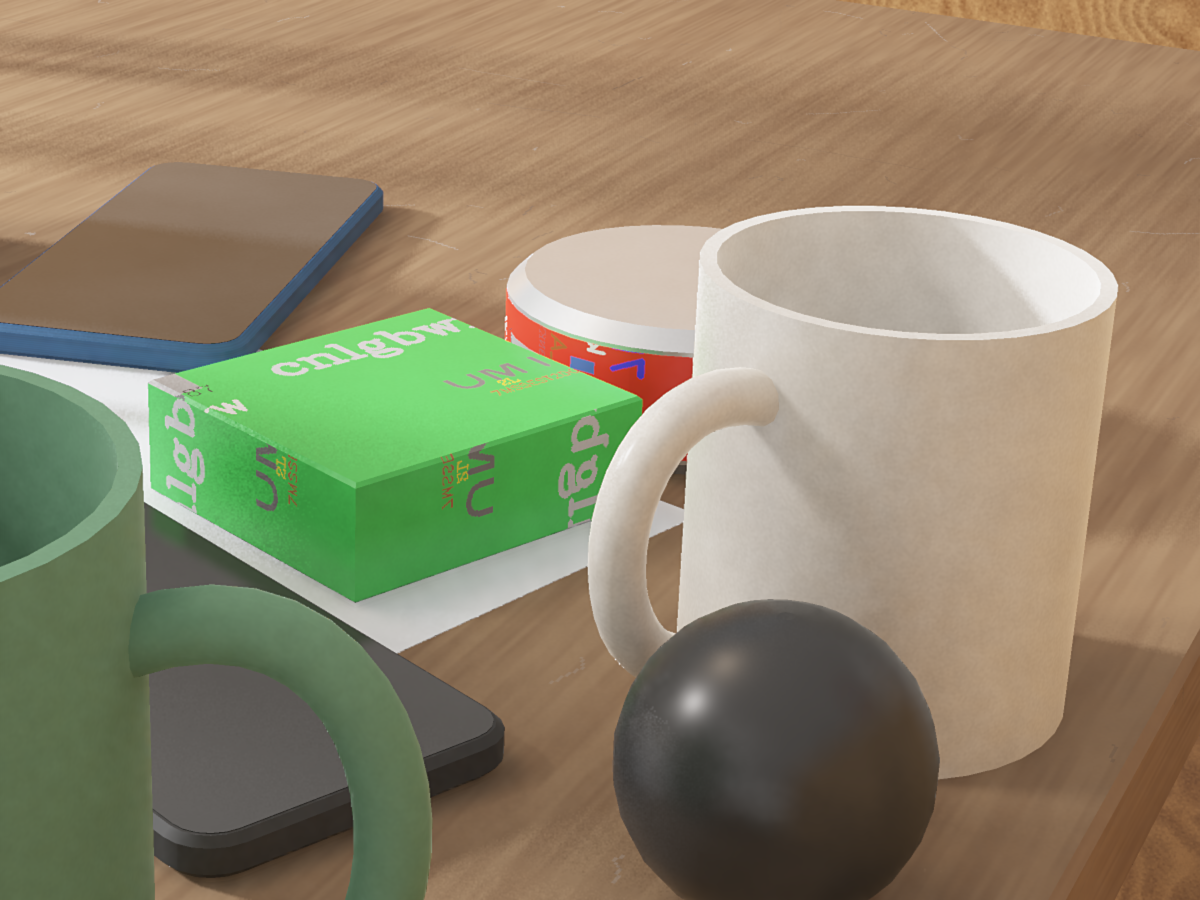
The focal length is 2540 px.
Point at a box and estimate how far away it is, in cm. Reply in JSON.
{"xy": [387, 449], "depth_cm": 51.6}
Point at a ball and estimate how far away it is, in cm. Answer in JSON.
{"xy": [775, 757], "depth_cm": 38.0}
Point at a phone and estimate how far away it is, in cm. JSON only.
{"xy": [184, 267], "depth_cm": 67.2}
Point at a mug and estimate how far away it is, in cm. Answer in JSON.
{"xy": [882, 454], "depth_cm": 43.0}
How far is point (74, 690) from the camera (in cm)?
29.7
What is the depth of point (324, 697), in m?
0.311
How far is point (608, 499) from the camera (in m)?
0.420
